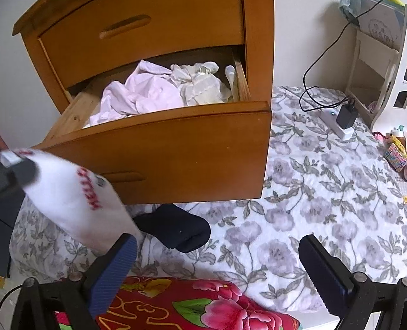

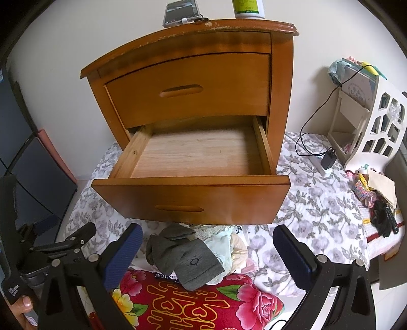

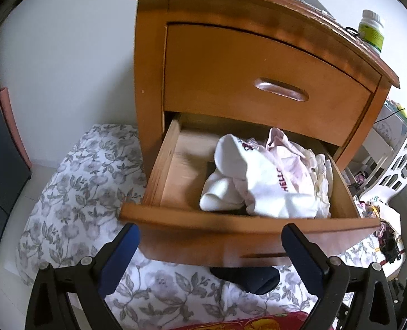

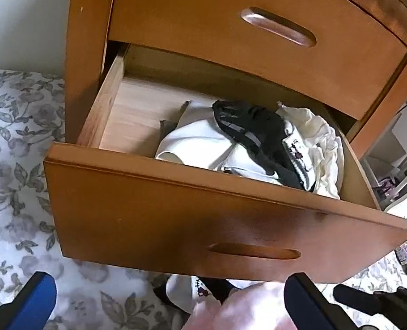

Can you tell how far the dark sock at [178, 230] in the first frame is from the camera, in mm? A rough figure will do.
About 344 mm
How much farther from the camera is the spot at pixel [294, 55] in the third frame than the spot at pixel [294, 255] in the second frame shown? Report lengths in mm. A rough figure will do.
114 mm
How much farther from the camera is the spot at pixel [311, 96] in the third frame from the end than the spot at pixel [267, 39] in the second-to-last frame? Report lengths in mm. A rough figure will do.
351 mm
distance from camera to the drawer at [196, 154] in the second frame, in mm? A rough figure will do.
About 409 mm
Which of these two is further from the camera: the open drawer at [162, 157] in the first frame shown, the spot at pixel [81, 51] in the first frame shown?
The spot at pixel [81, 51] in the first frame shown
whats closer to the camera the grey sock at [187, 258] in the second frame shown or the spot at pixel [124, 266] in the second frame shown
The spot at pixel [124, 266] in the second frame shown
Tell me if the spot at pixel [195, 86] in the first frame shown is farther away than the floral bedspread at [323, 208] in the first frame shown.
Nope
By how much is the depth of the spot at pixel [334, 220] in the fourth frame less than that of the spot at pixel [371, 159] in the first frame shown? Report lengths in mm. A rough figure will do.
175 mm
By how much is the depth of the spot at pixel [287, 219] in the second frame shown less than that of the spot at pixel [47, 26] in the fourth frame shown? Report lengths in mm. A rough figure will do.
139 mm
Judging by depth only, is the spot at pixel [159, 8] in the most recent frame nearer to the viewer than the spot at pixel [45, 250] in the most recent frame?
Yep
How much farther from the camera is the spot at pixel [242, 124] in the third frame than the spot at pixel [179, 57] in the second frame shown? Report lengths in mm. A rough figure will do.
178 mm
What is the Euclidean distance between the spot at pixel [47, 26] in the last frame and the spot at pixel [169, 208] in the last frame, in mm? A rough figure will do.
About 658 mm
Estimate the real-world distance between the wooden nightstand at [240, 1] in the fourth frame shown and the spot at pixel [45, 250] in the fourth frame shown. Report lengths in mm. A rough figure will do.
About 426 mm
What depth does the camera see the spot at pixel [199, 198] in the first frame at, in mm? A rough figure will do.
About 265 mm
